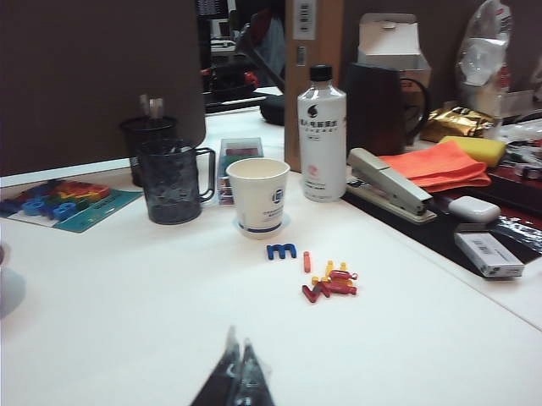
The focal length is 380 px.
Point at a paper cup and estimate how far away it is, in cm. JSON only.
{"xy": [257, 200], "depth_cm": 44.9}
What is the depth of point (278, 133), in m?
0.94
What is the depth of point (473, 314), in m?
0.35
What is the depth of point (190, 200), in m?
0.52
